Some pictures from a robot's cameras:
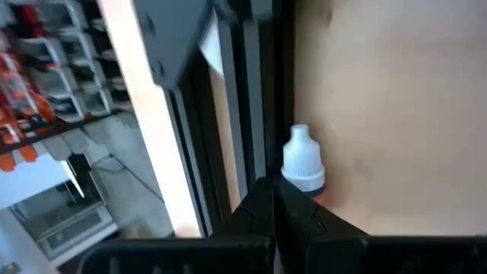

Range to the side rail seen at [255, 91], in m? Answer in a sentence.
The range from the camera to the side rail seen at [255, 91] is 0.092 m.
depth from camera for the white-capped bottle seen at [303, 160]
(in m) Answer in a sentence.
Judging by eye, the white-capped bottle seen at [303, 160] is 0.098 m from the camera.
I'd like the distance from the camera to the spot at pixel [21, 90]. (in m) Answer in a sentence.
The distance from the camera to the spot at pixel [21, 90] is 1.202 m.
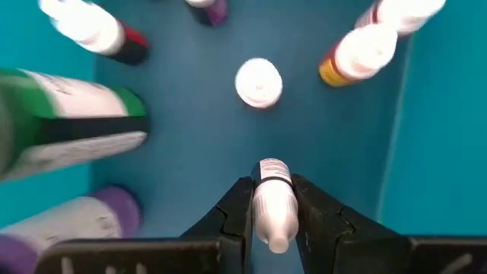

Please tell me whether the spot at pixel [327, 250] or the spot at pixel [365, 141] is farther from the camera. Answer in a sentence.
Depth comparison of the spot at pixel [327, 250] and the spot at pixel [365, 141]: the farther is the spot at pixel [365, 141].
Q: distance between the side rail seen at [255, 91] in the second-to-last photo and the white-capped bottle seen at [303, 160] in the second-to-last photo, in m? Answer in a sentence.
Taking depth into account, the side rail seen at [255, 91] in the second-to-last photo and the white-capped bottle seen at [303, 160] in the second-to-last photo are 0.033 m apart.
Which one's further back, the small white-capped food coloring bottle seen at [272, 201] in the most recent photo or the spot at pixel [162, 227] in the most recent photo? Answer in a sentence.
Between the spot at pixel [162, 227] in the most recent photo and the small white-capped food coloring bottle seen at [272, 201] in the most recent photo, the one that lies farther from the camera is the spot at pixel [162, 227] in the most recent photo.
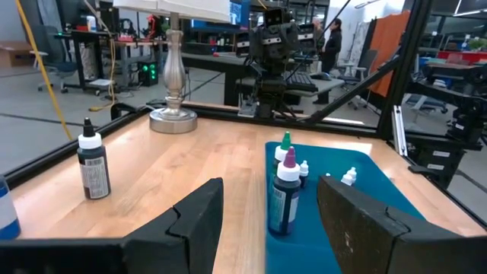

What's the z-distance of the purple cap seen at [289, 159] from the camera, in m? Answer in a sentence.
The estimated depth of the purple cap seen at [289, 159] from the camera is 0.305 m.
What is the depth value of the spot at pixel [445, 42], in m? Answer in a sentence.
From the lens, the spot at pixel [445, 42] is about 4.099 m away.
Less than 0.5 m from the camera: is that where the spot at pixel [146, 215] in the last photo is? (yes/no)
Yes
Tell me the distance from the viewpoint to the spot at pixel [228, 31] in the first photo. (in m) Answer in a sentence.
The range from the camera to the spot at pixel [228, 31] in the first photo is 0.086 m.
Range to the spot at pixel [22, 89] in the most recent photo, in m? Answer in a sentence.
The camera is separated from the spot at pixel [22, 89] in the most recent photo by 3.896 m.
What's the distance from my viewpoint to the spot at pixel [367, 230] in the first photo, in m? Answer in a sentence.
Along the camera's viewing axis, the spot at pixel [367, 230] in the first photo is 0.107 m out.
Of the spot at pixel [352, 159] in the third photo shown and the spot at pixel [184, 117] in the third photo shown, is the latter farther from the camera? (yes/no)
Yes
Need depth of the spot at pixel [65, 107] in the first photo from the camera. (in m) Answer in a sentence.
The distance between the lens and the spot at pixel [65, 107] in the first photo is 1.353 m.
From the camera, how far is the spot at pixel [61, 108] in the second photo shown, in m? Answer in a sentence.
The estimated depth of the spot at pixel [61, 108] in the second photo shown from the camera is 0.077 m.
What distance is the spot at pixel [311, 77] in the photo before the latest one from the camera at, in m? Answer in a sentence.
In camera coordinates, the spot at pixel [311, 77] in the photo before the latest one has a depth of 0.129 m.
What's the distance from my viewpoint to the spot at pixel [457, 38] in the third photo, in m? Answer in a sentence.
The camera depth at the spot at pixel [457, 38] in the third photo is 4.004 m.
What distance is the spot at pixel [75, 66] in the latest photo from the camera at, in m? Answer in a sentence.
The estimated depth of the spot at pixel [75, 66] in the latest photo from the camera is 4.076 m.
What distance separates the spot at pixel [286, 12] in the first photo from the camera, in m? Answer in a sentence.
The camera sees the spot at pixel [286, 12] in the first photo at a depth of 0.085 m.
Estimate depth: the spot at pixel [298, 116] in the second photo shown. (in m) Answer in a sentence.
In camera coordinates, the spot at pixel [298, 116] in the second photo shown has a depth of 0.132 m.
